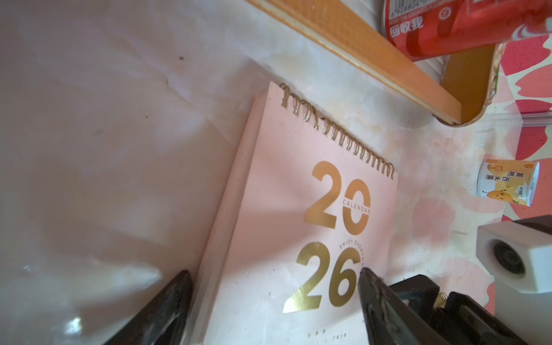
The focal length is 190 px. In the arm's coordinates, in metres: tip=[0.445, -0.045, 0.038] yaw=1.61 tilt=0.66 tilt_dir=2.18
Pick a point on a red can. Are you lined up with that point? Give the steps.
Red can: pixel (430, 28)
Where the gripper would land if lowered straight down: (262, 267)
Offset right in the picture ~ 0.110 m
Offset up in the picture ~ 0.130 m
Picture right, in the arm's axes = (cos(yaw), sin(yaw)) = (cos(1.61), sin(1.61)) = (-0.039, 0.999)
Picture up, in the arm's axes = (-sin(yaw), cos(yaw)) = (-0.999, -0.039)
Move = offset right * picture right + offset up * picture up = 0.110 * (-0.039, 0.999) + 0.130 * (-0.999, -0.039) = (-0.134, 0.105) m
Target = tip + move = (0.445, -0.045) + (-0.134, 0.105) = (0.311, 0.060) m
Distance to move = sqrt((-0.134)**2 + 0.105**2) = 0.170 m
Lined up (within 0.02 m)? 0.170 >= 0.02, so no
